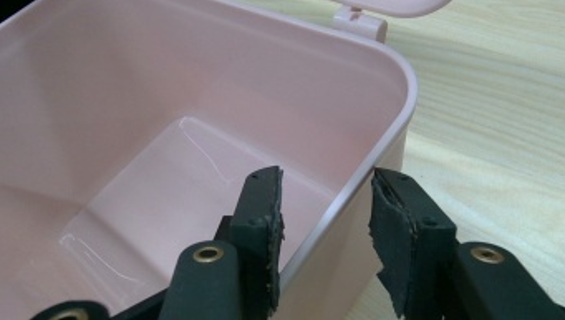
(1) How far is pixel <2, 252> from where the picture was taken? A rough figure will do.
Solution: Around 9 inches.
(2) please estimate depth for the pink box at pixel <111, 116>
A rough figure will do.
Solution: Around 11 inches.
(3) Tell me how far into the scene pixel <537, 176> sits, measured from the camera. A rough figure will do.
Solution: Around 9 inches.
